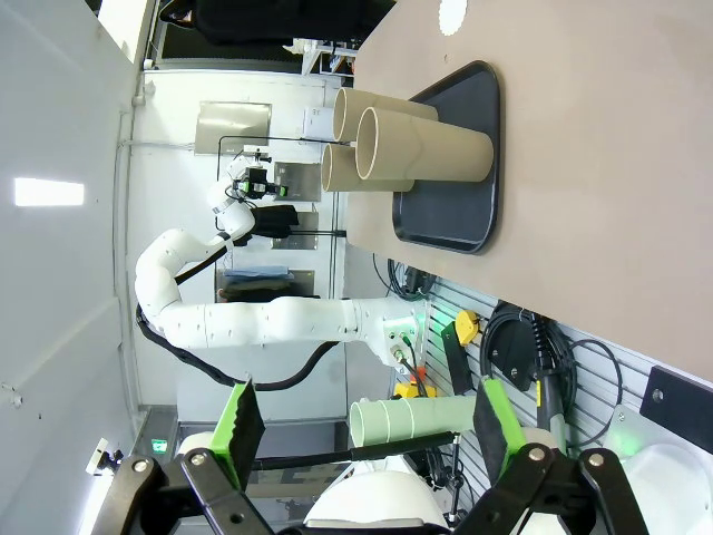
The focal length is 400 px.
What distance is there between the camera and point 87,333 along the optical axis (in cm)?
269.4

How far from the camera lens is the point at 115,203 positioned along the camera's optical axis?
3379mm

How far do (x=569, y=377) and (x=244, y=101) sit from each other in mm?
4205

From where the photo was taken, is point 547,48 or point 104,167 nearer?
point 547,48

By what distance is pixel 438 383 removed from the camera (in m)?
0.929

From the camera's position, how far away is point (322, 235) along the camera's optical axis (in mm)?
4302

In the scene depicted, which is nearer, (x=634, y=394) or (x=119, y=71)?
(x=634, y=394)

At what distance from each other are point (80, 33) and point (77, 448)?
119.05 inches

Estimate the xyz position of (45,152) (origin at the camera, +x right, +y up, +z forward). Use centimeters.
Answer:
(-202.8, 79.7, 191.6)

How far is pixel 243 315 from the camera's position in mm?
919

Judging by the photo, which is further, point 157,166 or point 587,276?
point 157,166

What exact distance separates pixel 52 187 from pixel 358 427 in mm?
2631

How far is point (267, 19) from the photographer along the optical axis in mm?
1932

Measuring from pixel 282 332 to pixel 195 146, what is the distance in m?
3.581

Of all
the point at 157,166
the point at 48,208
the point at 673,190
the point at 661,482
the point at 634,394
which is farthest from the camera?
the point at 157,166

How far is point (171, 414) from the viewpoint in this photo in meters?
4.056

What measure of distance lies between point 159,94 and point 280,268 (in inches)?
91.02

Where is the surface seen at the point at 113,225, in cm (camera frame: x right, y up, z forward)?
(-241.3, 49.8, 336.3)

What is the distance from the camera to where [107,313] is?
3177mm

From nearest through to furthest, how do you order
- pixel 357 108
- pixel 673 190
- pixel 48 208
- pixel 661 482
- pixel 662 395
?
pixel 673 190, pixel 661 482, pixel 662 395, pixel 357 108, pixel 48 208

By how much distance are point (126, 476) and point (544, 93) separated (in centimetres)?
46.4

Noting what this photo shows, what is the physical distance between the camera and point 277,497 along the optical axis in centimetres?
316.4

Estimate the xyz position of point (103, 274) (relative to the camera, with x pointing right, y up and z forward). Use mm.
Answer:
(-2352, 25, 3132)
